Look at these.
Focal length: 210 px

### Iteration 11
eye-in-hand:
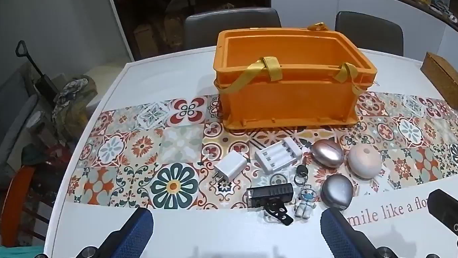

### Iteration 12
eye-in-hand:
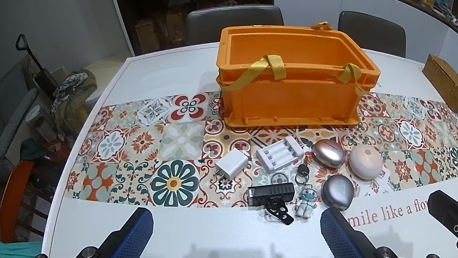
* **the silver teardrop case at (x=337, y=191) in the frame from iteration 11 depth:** 293 mm.
